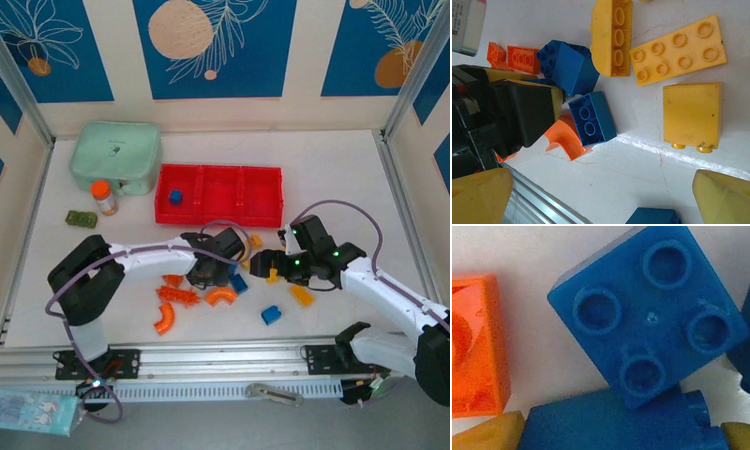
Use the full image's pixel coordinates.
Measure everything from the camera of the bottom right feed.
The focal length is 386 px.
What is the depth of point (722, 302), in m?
0.08
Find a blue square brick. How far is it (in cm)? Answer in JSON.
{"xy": [648, 309], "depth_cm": 7.9}
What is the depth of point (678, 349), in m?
0.08
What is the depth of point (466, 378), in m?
0.09
